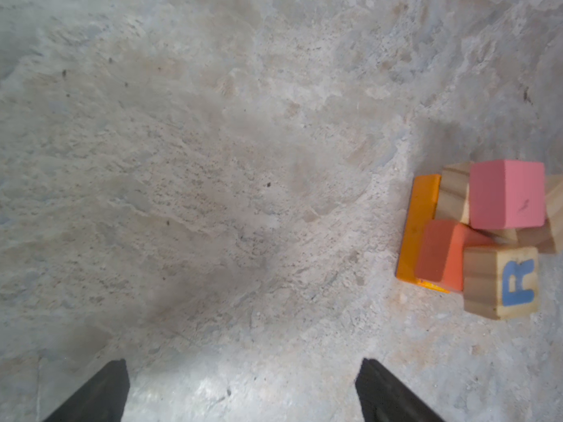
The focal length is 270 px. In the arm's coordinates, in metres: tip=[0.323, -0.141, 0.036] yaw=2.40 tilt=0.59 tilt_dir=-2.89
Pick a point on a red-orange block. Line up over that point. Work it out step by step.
Red-orange block: at (447, 236)
Going straight down, the gripper lands at: (217, 340)
Error right in the picture: about 0.109 m
Error up in the picture: about 0.043 m
Picture right, in the arm's axes = (cos(yaw), sin(yaw)) = (cos(2.40), sin(2.40)) = (-0.737, 0.675)
Picture up, in the arm's axes = (-sin(yaw), cos(yaw)) = (-0.675, -0.737)
Move = error right * picture right + error up * picture up = 0.109 * (-0.737, 0.675) + 0.043 * (-0.675, -0.737) = (-0.109, 0.042) m
Goal = tip + move = (0.323, -0.141) + (-0.109, 0.042) = (0.214, -0.099) m
Distance to move = sqrt((-0.109)^2 + 0.042^2) = 0.117 m
Lined up already (within 0.02 m)? 0.117 >= 0.02, so no
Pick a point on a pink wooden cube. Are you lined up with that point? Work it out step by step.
Pink wooden cube: at (507, 182)
Going straight down, the gripper lands at: (217, 340)
Error right in the picture: about 0.121 m
Error up in the picture: about 0.066 m
Picture right, in the arm's axes = (cos(yaw), sin(yaw)) = (cos(2.40), sin(2.40)) = (-0.737, 0.675)
Picture up, in the arm's axes = (-sin(yaw), cos(yaw)) = (-0.675, -0.737)
Move = error right * picture right + error up * picture up = 0.121 * (-0.737, 0.675) + 0.066 * (-0.675, -0.737) = (-0.134, 0.033) m
Goal = tip + move = (0.323, -0.141) + (-0.134, 0.033) = (0.189, -0.108) m
Distance to move = sqrt((-0.134)^2 + 0.033^2) = 0.138 m
Lined up (within 0.02 m)? 0.138 >= 0.02, so no
